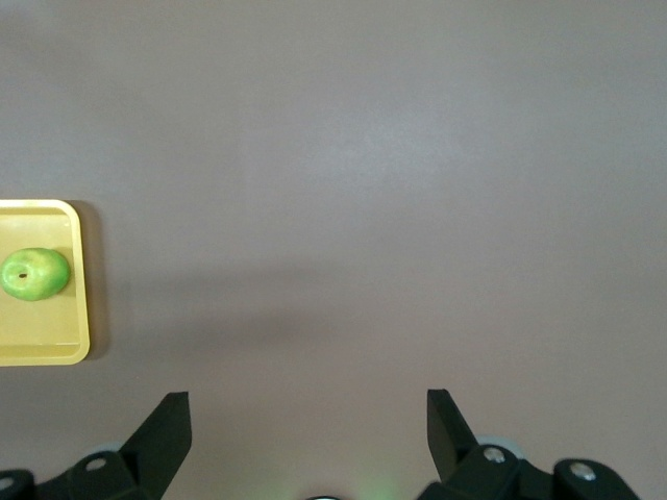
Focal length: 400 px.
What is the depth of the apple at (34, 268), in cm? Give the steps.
True size ≈ 7.7 cm
Edges: (34, 248), (34, 300)
Apparent size = 300 − 248 = 52 px
Distance from the camera = focal length × true size / apparent size = 400 × 7.7 / 52 = 59.2 cm
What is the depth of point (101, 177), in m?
0.634
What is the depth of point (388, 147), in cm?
63.6
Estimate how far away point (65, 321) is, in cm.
66.0
